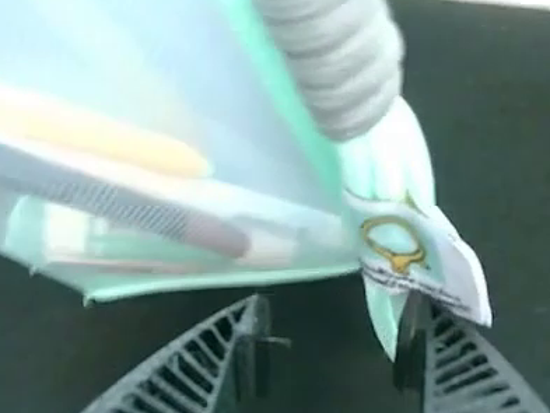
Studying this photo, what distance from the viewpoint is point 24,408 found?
0.251m

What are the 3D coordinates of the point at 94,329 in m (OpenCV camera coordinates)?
(-0.076, 0.052, 0.269)

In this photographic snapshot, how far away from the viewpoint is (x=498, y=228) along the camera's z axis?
26.0 centimetres

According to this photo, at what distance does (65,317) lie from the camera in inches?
10.89

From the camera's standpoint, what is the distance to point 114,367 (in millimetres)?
253

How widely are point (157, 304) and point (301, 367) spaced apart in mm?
71

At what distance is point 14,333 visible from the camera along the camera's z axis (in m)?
0.277

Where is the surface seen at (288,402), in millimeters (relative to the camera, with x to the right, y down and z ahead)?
(5, 70, 226)

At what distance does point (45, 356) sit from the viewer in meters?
0.265

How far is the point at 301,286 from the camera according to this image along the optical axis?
0.841ft

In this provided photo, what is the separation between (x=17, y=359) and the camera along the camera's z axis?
26.8cm

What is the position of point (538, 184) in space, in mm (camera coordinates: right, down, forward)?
(114, -10, 273)

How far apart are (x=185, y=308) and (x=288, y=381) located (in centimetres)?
5.6

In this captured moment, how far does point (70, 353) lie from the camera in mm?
263
